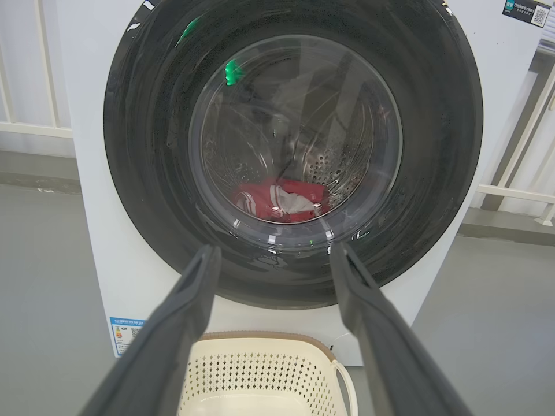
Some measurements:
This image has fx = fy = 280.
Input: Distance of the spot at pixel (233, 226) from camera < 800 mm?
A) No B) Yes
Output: B
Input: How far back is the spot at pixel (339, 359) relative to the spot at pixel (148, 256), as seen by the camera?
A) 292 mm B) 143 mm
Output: B
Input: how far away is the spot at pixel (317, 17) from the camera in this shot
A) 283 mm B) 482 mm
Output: A
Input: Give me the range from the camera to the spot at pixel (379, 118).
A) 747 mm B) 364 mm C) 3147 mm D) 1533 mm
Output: B
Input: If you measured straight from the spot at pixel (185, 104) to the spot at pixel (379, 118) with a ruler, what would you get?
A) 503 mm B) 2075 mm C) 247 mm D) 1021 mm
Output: C
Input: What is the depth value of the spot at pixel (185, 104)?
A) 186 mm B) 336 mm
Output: B
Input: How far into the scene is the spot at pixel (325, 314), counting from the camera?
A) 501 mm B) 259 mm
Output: A
